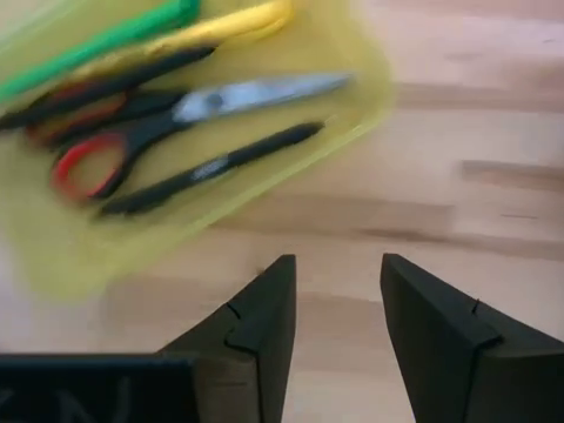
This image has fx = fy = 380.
Is it the spot at (149,375) or the spot at (55,29) that's closer to the camera?
1) the spot at (55,29)
2) the spot at (149,375)
=> 2
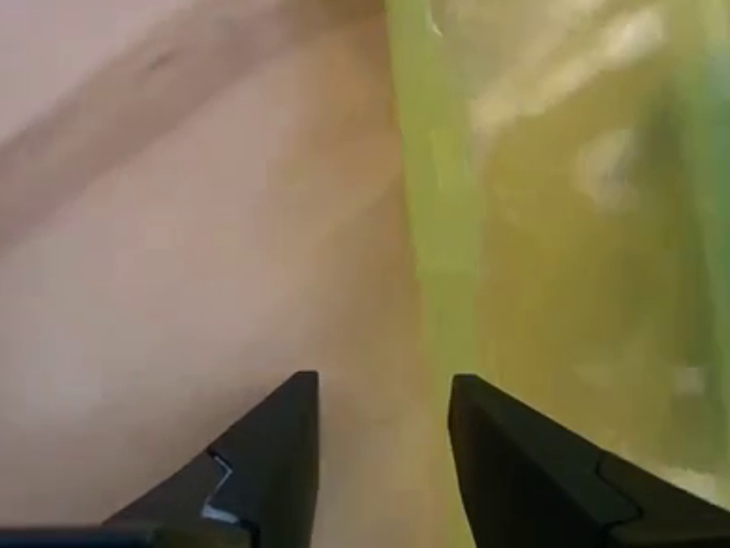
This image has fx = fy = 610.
Is it the spot at (301,487) or the spot at (357,428) that's closer to the camera?
1) the spot at (357,428)
2) the spot at (301,487)
=> 2
